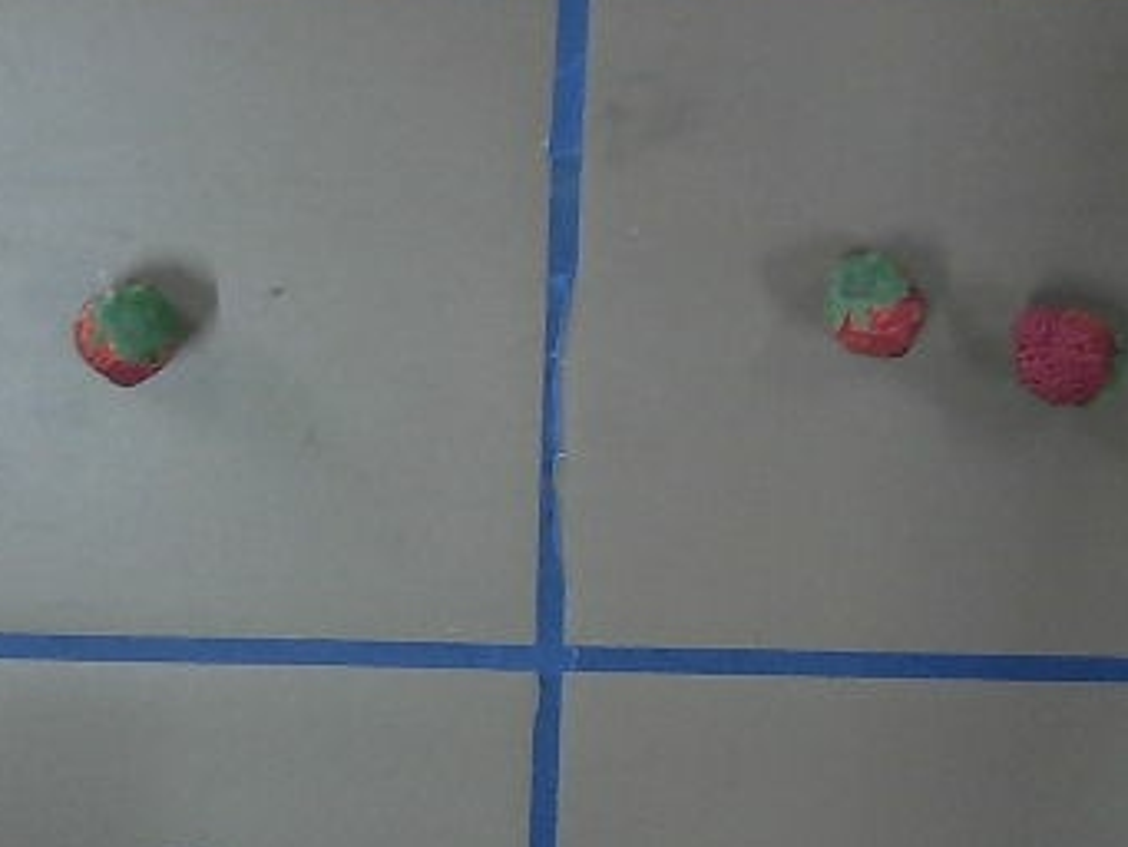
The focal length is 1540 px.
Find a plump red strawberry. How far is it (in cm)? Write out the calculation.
Location: (1063, 345)
Opposite edges: (1017, 355), (1116, 355)
Apparent size = 1116 - 1017 = 99 px
Physical size: about 3.1 cm
Distance from the camera = focal length * physical size / apparent size = 1540 * 3.1 / 99 = 48.2 cm
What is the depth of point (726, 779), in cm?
54.9
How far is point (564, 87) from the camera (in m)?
0.483
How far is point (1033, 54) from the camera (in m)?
0.482
